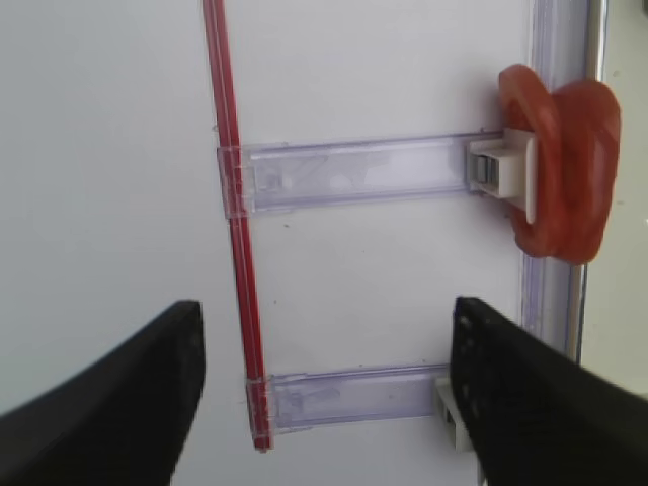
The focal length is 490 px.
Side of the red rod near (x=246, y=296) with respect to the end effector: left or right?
left
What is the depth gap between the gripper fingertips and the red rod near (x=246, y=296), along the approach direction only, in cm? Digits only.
15.0
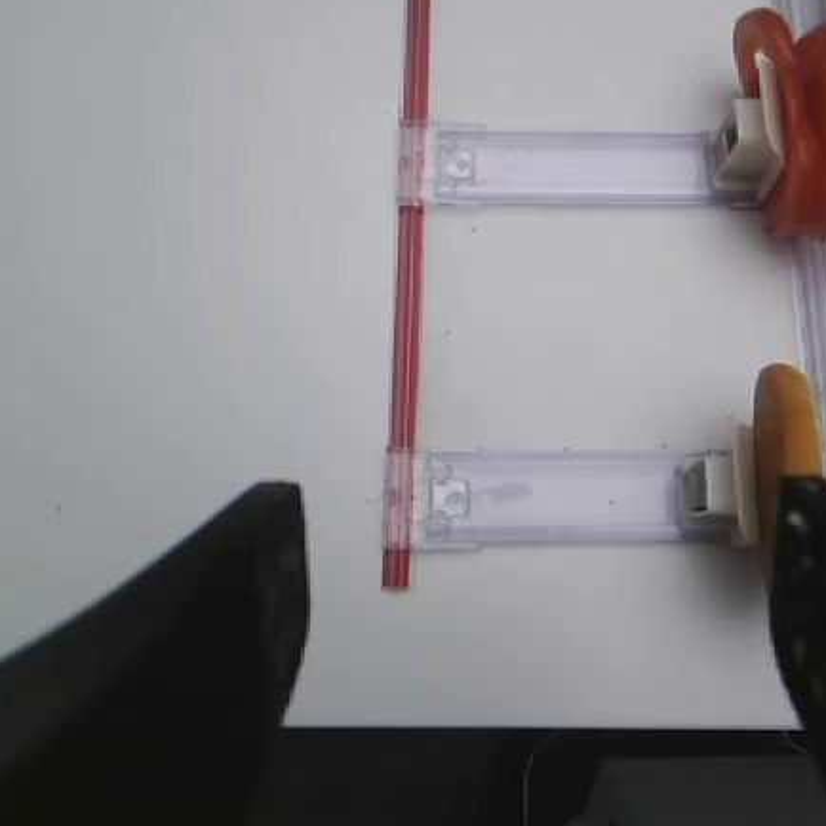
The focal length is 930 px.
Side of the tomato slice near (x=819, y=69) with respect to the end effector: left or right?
right
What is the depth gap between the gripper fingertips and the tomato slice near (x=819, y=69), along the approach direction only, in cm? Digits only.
25.4
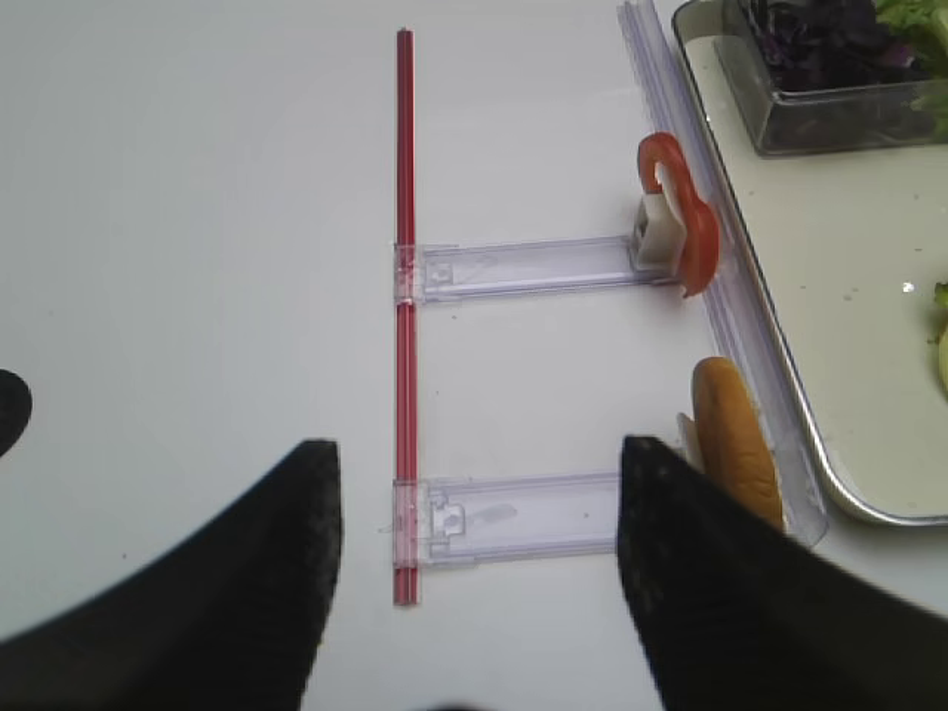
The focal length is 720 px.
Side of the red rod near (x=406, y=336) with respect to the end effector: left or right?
left
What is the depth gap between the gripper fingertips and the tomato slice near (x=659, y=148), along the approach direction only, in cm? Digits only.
27.9
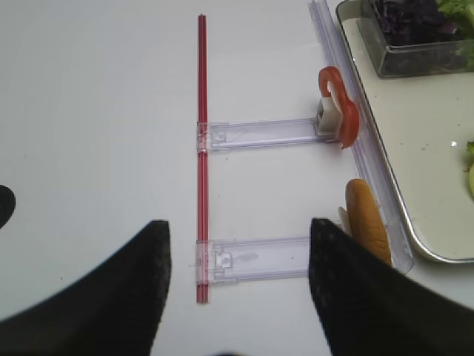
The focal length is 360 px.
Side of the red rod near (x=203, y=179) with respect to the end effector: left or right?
left
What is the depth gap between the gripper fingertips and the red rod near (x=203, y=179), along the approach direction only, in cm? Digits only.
24.4
